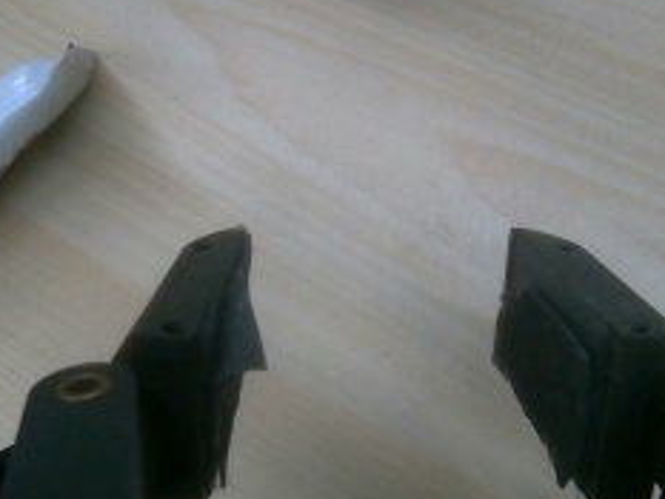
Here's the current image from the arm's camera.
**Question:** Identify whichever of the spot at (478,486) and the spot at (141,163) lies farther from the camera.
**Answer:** Probably the spot at (141,163).

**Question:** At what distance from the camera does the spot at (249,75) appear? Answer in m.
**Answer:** About 0.165 m.

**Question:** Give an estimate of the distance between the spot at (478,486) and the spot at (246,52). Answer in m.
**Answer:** 0.122 m

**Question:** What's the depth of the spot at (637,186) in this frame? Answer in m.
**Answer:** 0.143 m.

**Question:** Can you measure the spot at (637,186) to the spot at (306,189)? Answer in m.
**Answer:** Somewhere around 0.078 m.

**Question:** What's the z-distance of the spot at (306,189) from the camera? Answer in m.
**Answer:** Its depth is about 0.156 m.

